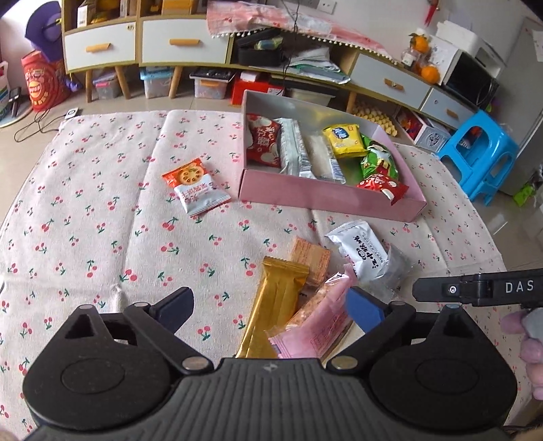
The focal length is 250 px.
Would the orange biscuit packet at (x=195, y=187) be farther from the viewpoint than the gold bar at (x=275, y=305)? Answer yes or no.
Yes.
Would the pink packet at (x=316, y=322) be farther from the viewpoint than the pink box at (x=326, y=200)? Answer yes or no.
No.
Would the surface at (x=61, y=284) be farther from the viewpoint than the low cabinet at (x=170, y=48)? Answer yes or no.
No.
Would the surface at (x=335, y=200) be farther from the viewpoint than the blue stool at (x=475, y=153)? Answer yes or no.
No.
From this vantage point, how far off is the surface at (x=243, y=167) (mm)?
Roughly 238 mm from the viewpoint.
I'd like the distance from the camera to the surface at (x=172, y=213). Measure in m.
Roughly 0.246 m.
